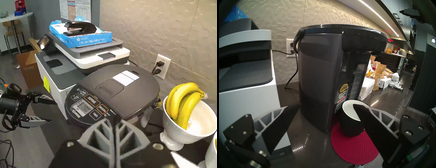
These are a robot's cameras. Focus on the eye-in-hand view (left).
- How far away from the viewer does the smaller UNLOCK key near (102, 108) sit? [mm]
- 280 mm
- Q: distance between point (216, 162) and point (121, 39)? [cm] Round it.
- 77 cm
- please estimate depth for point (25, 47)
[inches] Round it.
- 132 in
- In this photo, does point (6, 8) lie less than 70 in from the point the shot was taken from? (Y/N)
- N
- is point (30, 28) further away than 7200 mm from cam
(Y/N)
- N
